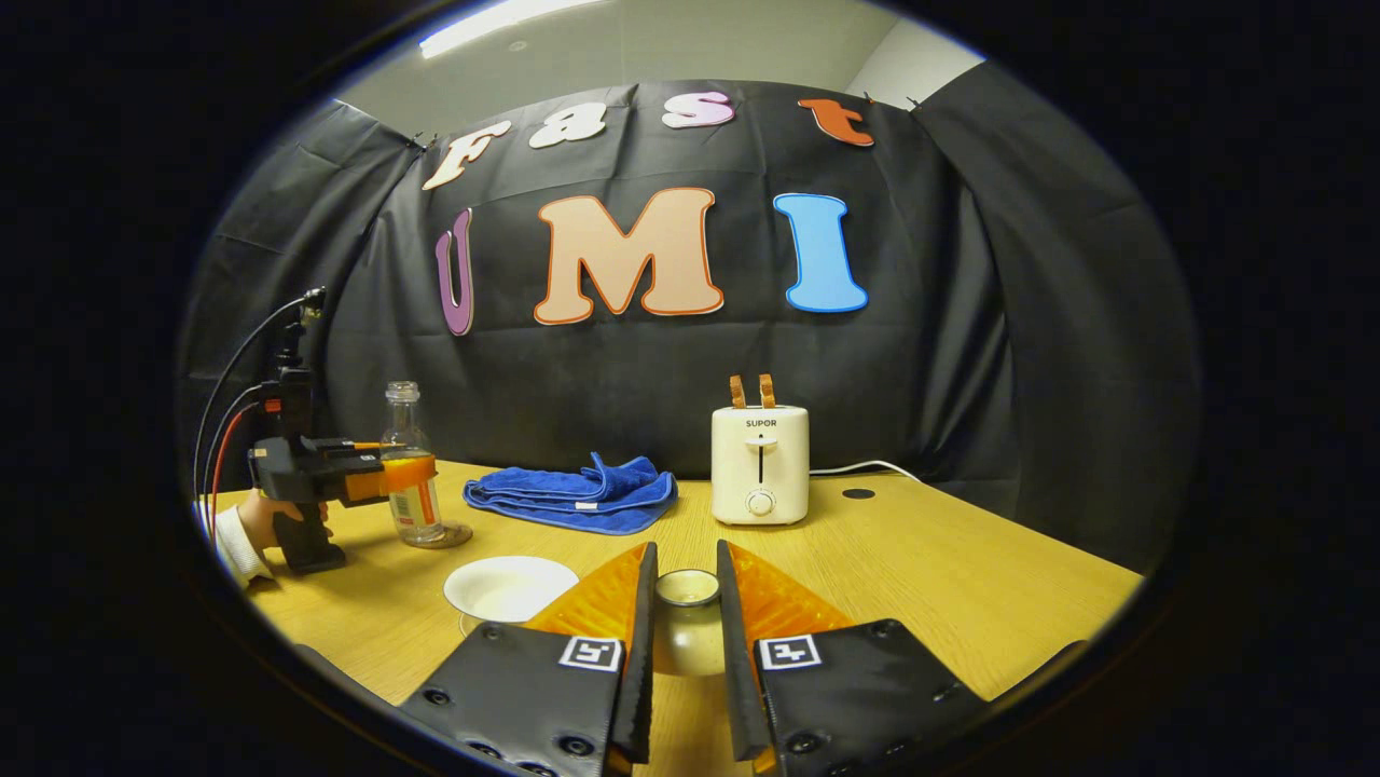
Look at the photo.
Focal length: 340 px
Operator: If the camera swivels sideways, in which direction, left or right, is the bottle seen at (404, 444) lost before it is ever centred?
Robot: Right
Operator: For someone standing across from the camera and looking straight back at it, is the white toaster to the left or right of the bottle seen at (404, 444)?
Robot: Left
